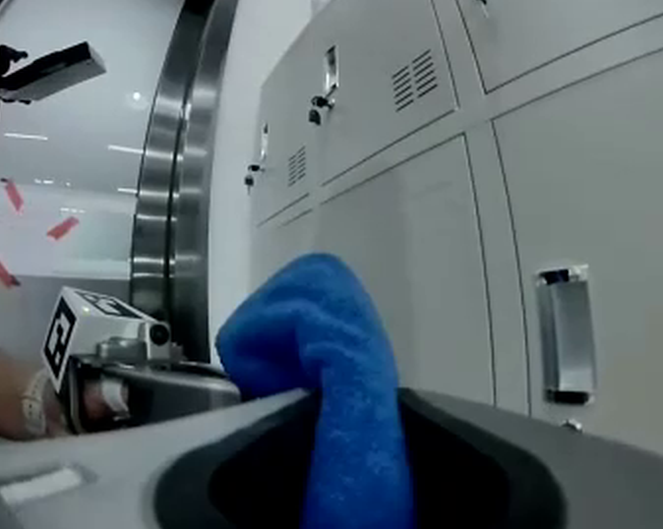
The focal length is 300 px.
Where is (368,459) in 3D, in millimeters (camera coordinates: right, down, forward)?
(10, 60, 83)

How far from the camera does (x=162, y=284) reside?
0.780m

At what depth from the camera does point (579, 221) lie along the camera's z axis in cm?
17.8

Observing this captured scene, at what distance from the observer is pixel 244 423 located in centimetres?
7.8

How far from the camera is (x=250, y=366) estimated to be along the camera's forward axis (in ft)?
0.394

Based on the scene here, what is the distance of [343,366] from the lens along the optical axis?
0.095 metres

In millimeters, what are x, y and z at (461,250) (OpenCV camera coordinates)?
(124, -12, 266)

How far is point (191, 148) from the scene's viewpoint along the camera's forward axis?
708mm

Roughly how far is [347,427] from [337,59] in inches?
21.94

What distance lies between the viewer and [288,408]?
0.088m

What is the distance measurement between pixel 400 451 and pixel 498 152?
10.03 inches

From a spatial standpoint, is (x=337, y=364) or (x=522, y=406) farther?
(x=522, y=406)

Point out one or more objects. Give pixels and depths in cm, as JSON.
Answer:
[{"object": "cloth", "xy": [335, 411], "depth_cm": 9.0}]

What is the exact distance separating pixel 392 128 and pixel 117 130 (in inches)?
35.76

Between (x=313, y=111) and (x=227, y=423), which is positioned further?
(x=313, y=111)

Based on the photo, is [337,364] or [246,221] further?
[246,221]

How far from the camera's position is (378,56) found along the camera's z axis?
0.371 m

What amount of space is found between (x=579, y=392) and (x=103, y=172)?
1.116 meters
